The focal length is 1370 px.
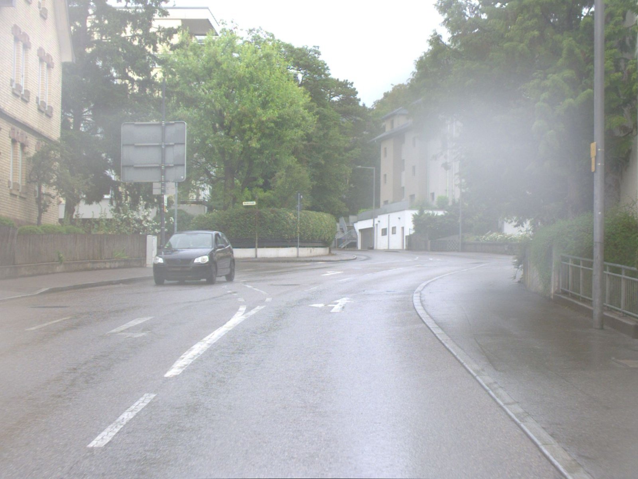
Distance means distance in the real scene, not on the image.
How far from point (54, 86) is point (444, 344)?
30.3 m

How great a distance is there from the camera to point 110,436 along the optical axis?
9961 mm

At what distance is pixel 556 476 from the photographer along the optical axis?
8.48 m

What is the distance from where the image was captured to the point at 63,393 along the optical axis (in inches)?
493

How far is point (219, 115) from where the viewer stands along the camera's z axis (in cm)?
6741

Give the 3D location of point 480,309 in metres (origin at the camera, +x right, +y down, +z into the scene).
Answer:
(2.82, 1.23, 23.96)

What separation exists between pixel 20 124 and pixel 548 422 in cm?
3201

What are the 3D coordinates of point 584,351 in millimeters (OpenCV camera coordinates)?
(3198, 1339, 16497)

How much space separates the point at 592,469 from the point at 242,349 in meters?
8.47

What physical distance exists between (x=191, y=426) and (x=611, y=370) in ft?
17.7

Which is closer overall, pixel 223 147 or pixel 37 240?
pixel 37 240

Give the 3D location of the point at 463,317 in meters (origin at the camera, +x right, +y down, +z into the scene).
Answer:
(2.31, 1.24, 21.84)

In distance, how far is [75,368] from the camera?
581 inches

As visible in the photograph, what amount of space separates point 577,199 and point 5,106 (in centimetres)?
1701

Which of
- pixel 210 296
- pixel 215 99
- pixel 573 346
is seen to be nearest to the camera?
pixel 573 346

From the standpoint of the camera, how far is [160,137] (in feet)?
159

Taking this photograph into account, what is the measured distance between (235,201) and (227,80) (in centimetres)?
600

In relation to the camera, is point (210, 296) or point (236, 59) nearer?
point (210, 296)

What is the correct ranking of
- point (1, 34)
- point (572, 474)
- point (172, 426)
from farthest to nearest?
point (1, 34) > point (172, 426) > point (572, 474)

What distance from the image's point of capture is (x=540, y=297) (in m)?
27.9

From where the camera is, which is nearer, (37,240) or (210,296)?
(210,296)

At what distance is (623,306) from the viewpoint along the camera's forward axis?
65.9 ft

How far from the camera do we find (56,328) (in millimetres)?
20207
